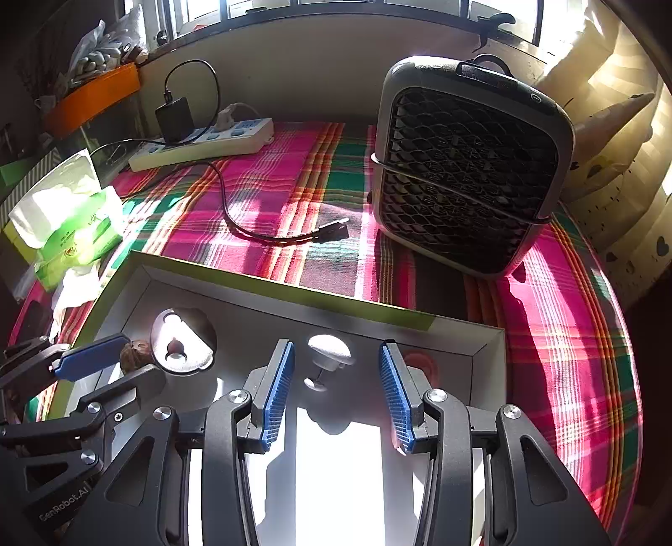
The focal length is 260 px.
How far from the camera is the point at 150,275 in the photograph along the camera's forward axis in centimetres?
16.4

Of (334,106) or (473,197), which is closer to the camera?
(473,197)

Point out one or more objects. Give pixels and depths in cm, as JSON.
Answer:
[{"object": "pink-and-green plaid cloth", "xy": [269, 198], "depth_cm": 22.6}, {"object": "small heater", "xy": [471, 168], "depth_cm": 11.1}, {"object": "small white knob", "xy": [330, 351], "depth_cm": 11.4}]

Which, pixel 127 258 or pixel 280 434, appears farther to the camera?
pixel 127 258

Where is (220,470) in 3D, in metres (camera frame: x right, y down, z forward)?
(-0.028, 0.047, 0.047)

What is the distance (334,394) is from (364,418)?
0.020 m

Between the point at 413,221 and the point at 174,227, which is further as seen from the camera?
the point at 174,227

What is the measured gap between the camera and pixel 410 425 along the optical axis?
0.070 metres

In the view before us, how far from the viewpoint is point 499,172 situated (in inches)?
4.03

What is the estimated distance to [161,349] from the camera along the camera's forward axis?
11.5 cm

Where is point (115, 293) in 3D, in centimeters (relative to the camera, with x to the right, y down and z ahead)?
(-15.4, 0.8, 13.4)

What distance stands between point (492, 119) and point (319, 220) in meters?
0.148

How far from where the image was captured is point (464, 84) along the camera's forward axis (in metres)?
0.084

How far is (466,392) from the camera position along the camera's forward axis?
11.9 centimetres

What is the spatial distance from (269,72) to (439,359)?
0.490 meters

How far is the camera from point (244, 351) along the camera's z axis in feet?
0.454

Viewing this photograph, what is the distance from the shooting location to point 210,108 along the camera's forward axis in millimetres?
388

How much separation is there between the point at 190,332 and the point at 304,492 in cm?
10.6
